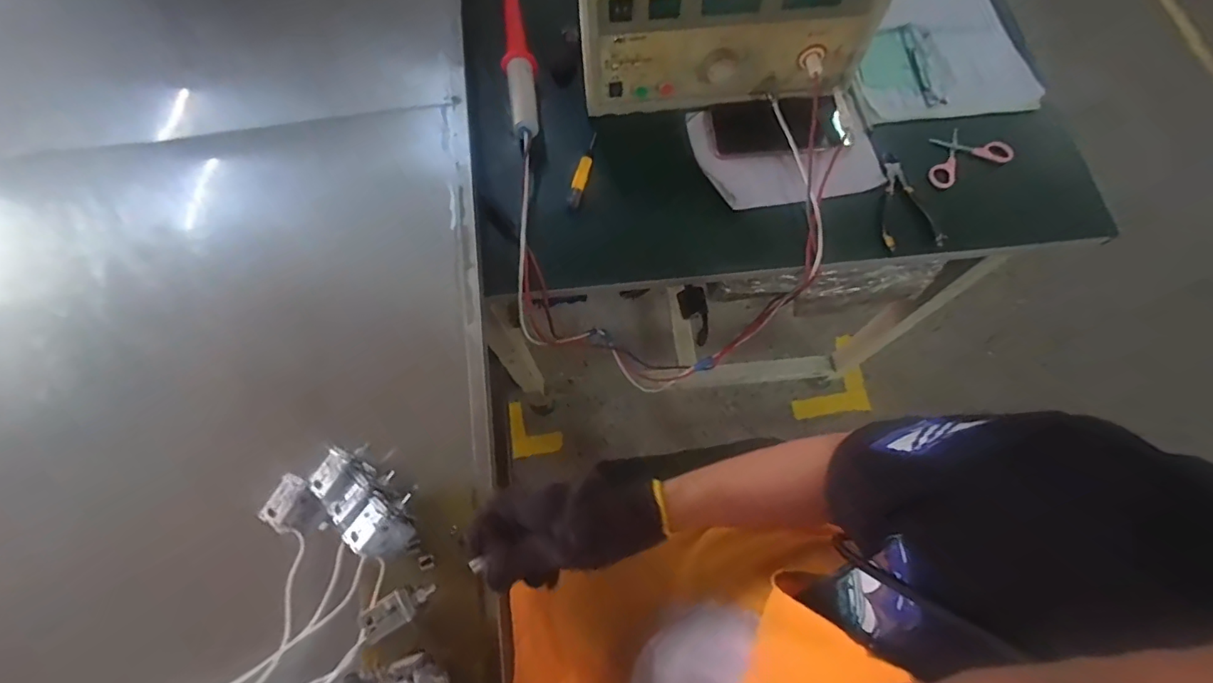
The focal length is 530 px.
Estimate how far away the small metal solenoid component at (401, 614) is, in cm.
39.6
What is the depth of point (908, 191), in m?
0.592
